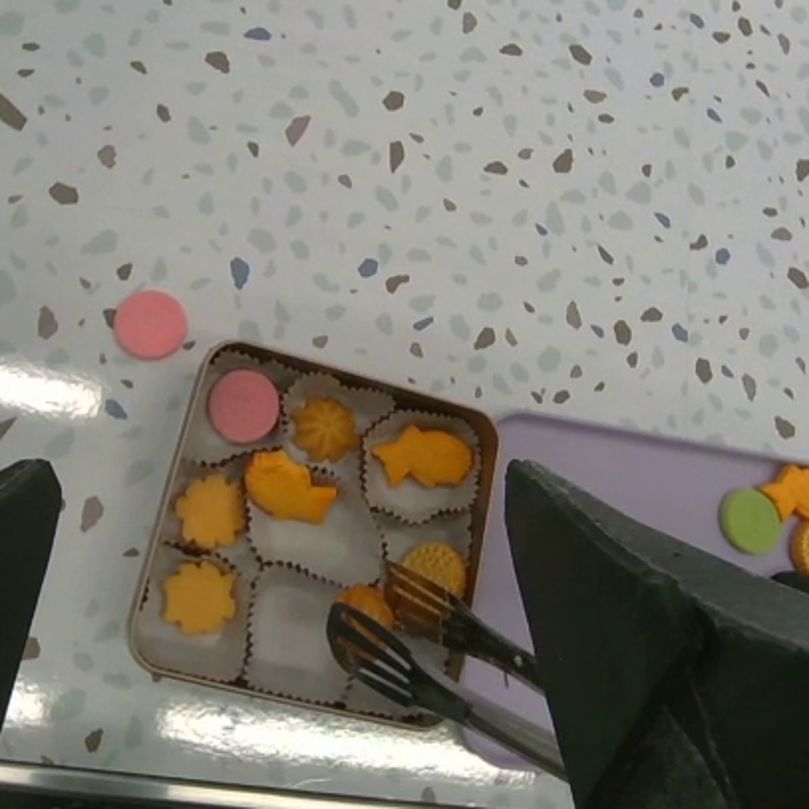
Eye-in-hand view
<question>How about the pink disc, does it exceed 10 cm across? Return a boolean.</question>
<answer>false</answer>
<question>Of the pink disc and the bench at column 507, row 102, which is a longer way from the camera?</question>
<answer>the bench</answer>
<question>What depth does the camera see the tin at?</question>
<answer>45.0 cm</answer>
